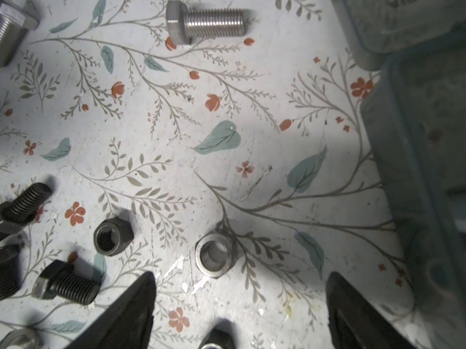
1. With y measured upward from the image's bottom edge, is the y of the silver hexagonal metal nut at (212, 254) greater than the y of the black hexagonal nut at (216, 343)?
yes
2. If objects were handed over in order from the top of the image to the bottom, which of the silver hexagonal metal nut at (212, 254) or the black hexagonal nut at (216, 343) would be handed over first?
the silver hexagonal metal nut
